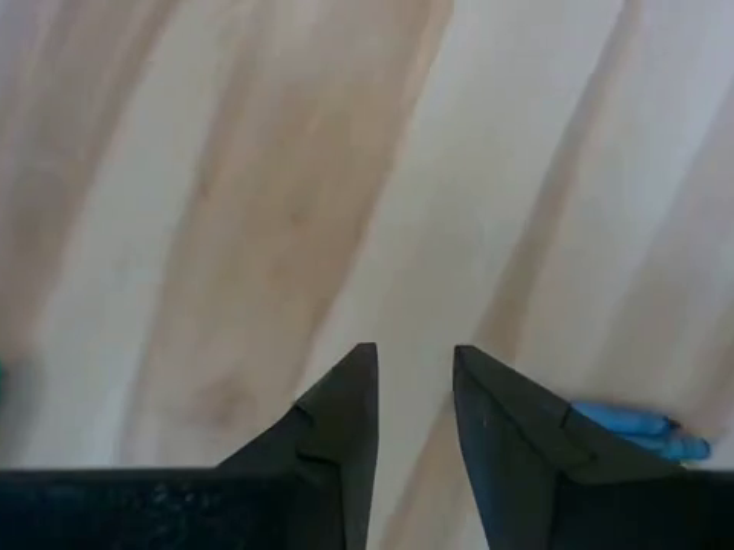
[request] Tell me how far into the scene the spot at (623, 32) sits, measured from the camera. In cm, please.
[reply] 12.9
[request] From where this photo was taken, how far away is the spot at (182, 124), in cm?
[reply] 10.8
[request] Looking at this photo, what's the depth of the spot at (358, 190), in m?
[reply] 0.123
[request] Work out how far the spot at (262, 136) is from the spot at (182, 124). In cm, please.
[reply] 1.7
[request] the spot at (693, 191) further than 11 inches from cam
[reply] nope
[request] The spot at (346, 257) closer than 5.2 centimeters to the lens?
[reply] nope
